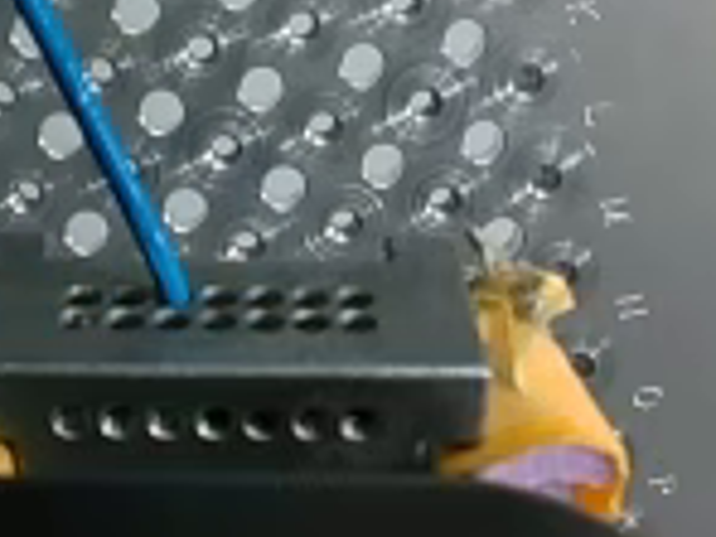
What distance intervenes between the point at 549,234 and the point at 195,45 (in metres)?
0.080

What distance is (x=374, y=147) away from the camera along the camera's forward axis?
11.28 inches

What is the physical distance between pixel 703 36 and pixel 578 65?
0.025 m

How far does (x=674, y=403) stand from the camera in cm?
30.8

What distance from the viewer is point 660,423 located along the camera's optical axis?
0.309 metres

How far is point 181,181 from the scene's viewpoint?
28.4 cm

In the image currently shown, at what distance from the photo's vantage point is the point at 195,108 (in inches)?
11.04

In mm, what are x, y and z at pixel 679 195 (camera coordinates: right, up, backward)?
(63, 15, -296)

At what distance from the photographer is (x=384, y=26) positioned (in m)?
0.280

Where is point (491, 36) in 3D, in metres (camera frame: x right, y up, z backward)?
(0.026, 0.045, -0.283)

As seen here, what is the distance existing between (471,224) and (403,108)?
1.08 inches

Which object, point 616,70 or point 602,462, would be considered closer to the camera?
point 602,462

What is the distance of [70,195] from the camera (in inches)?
11.12

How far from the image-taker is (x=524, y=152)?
0.951ft

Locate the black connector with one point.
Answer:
(210, 336)

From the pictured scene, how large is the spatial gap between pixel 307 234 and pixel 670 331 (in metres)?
0.077
